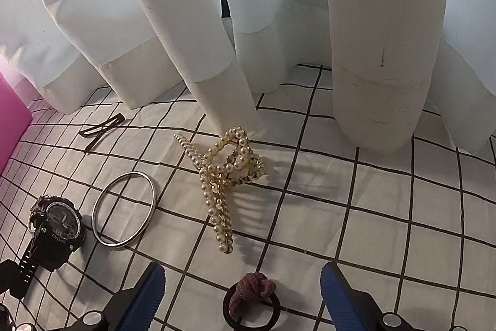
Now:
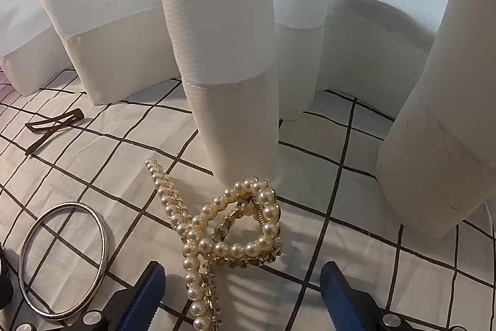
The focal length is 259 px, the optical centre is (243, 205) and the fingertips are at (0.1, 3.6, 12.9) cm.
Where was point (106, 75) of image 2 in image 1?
[136, 86]
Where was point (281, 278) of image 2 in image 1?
[267, 189]
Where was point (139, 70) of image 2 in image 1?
[159, 79]
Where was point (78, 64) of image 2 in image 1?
[112, 82]
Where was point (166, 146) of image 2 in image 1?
[187, 125]
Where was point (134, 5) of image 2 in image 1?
[144, 35]
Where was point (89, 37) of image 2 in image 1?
[118, 63]
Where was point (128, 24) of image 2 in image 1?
[144, 48]
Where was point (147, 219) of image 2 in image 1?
[180, 171]
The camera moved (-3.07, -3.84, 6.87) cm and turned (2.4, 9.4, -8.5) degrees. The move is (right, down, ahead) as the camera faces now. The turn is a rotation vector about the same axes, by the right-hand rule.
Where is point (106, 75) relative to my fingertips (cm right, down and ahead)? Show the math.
Same point in image 1: (136, 86)
Lens distortion: too large to triangulate
Depth ≈ 16.8 cm
Right of the camera ≈ -11.0 cm
Down from the camera ≈ -10.5 cm
From the fingertips = (right, down, depth) - fingertips = (-11.0, -10.5, 16.8) - (0.1, 3.6, 12.9) = (-11.1, -14.1, 3.9) cm
Between the fingers? no
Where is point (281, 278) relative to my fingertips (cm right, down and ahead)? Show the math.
Same point in image 1: (267, 189)
Lens distortion: small
With the camera's turn undone = (267, 189) rotated by (-2.4, -9.4, 8.5) degrees = (226, 200)
Parallax in y = 200 - 278 = -78 px
Pixels from centre = 200 - 205 = -5 px
Depth = (focal length × move down - pixels from centre × move ahead) / parallax = (259 × (-3.84) - (-5) × 6.87) / (-78) = (-994.56 - (-34.35)) / (-78) = -960.21 / (-78) = 12.3 cm
Right of the camera ≈ 1.9 cm
Down from the camera ≈ 3.6 cm
From the fingertips = (right, down, depth) - fingertips = (1.9, 3.6, 12.3) - (0.1, 3.6, 12.9) = (1.8, 0.0, -0.6) cm
Between the fingers? yes
